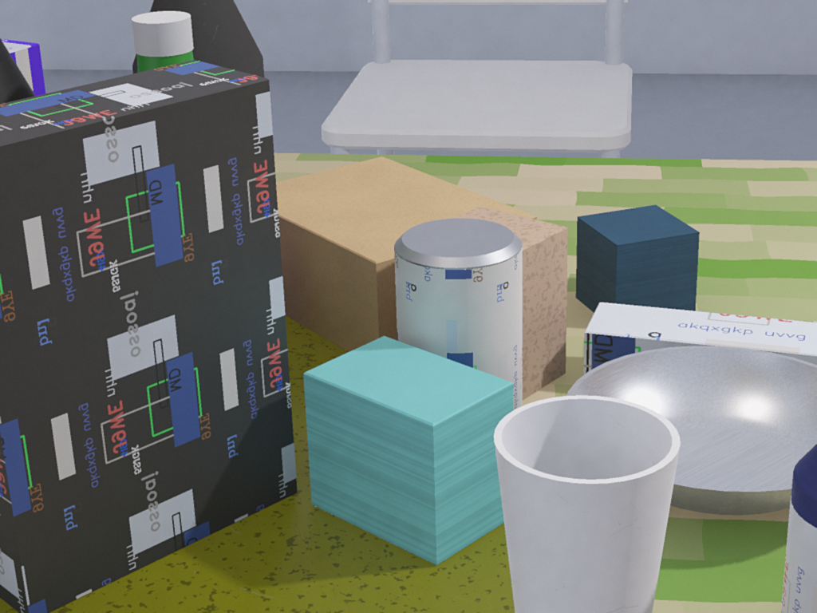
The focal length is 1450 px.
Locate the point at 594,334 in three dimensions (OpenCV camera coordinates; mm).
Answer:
(108, 16, 842)

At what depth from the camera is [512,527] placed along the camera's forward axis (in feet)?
1.89

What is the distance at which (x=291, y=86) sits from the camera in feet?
13.49

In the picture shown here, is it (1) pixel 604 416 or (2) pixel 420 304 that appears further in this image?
(2) pixel 420 304

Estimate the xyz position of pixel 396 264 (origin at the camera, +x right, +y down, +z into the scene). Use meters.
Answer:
(-0.006, -0.022, 0.748)

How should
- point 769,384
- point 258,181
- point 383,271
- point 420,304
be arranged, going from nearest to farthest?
point 258,181
point 420,304
point 769,384
point 383,271

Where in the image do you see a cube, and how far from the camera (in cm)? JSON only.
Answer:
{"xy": [637, 259], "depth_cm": 92.1}

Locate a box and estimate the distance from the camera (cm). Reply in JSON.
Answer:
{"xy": [406, 446], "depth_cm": 67.7}

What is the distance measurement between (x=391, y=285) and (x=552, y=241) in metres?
0.10

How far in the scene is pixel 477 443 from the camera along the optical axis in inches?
27.11

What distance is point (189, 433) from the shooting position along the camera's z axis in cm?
69.3

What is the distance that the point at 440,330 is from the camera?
28.99 inches

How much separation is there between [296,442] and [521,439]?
0.770 feet

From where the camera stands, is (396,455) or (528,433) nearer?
(528,433)

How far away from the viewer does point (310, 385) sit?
71.3 cm

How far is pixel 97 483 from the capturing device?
66.3 centimetres

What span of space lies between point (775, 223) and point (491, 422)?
1.623ft

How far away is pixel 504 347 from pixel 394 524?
11.1cm

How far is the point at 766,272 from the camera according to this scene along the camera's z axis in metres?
1.02
